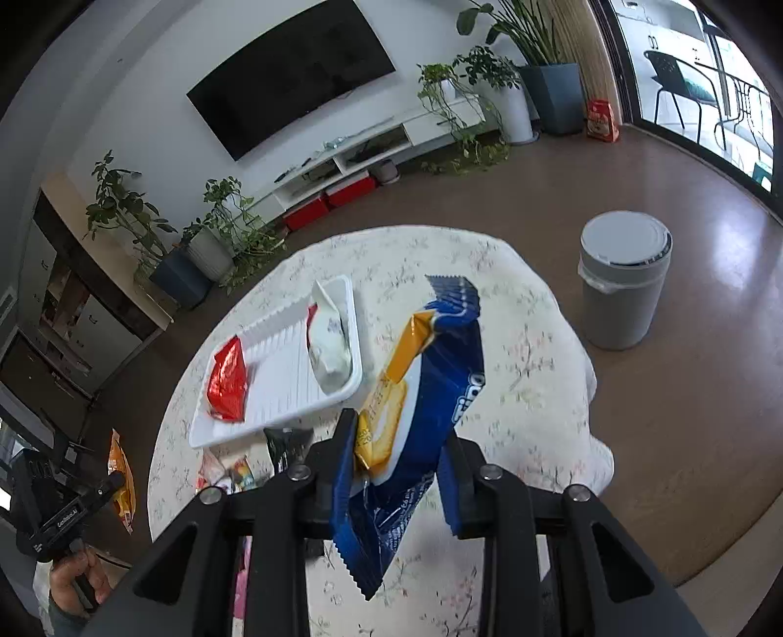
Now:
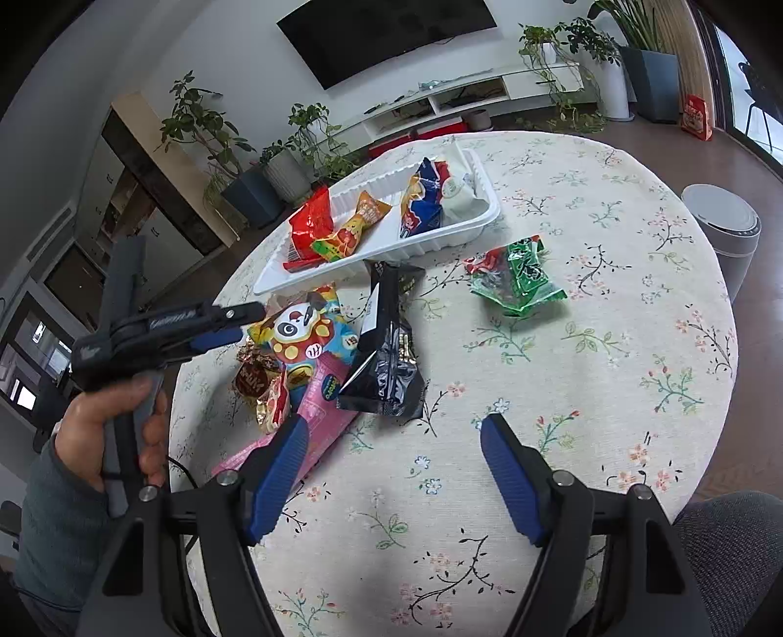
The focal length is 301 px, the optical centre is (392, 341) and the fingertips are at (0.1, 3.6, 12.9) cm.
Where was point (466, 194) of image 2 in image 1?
[324, 367]
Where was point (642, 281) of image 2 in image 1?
[488, 431]
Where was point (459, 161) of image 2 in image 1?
[328, 305]
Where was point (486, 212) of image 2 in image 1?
[348, 381]
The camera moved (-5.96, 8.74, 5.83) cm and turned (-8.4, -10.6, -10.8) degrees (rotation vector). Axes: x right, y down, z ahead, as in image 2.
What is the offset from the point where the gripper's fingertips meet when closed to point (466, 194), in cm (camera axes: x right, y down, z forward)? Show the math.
Match in image 1: (324, 367)
Lens distortion: too large to triangulate
Depth by eye: about 20.0 cm
Right of the camera: about 5.5 cm
Down from the camera: about -10.9 cm
From the fingertips = (right, down, depth) - fingertips = (5.5, -10.9, 20.0) - (0.1, 3.6, 12.9) = (5.4, -14.5, 7.1) cm
If I closed now, would that point be between the fingertips? no
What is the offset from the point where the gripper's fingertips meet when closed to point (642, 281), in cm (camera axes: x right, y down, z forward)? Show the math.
Match in image 1: (488, 431)
Lens distortion: too large to triangulate
Depth by eye: about 13.4 cm
Right of the camera: about 15.3 cm
Down from the camera: about -3.6 cm
From the fingertips = (right, down, depth) - fingertips = (15.3, -3.6, 13.4) - (0.1, 3.6, 12.9) = (15.2, -7.2, 0.5) cm
If I closed now, would that point be between the fingertips? no
